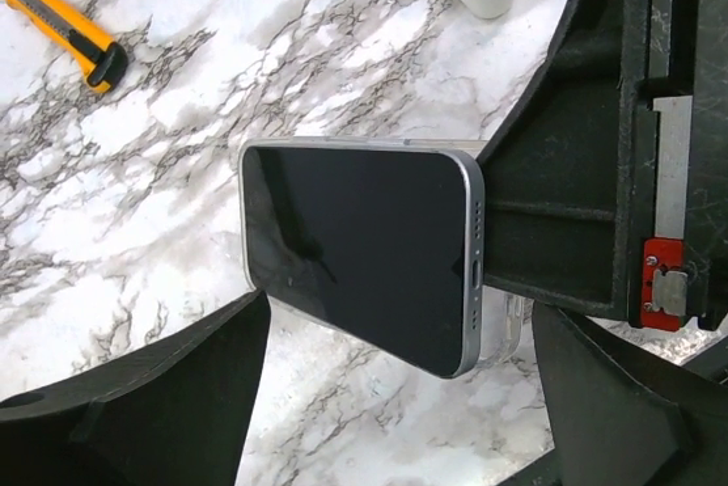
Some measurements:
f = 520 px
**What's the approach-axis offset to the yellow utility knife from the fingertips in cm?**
To be level with the yellow utility knife, the gripper must still advance 26.4 centimeters.

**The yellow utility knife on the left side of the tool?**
yes

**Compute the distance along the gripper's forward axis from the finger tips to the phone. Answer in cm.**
The phone lies ahead of the gripper tips, along the gripper axis, by 3.5 centimeters.

